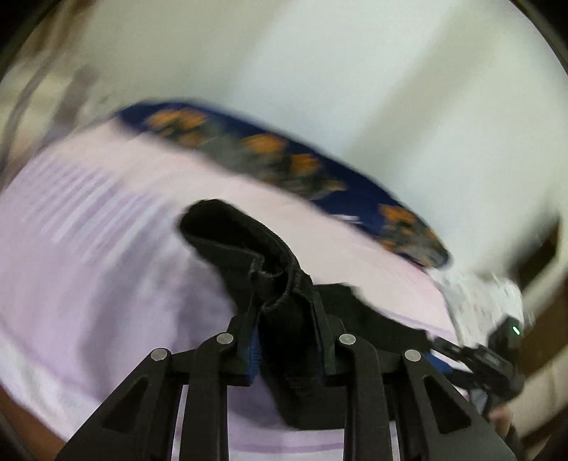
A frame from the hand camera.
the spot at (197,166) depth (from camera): 38.7 cm
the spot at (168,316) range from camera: 19.5 cm
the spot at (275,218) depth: 41.3 cm
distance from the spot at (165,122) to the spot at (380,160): 57.3 cm
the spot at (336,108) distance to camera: 48.9 cm
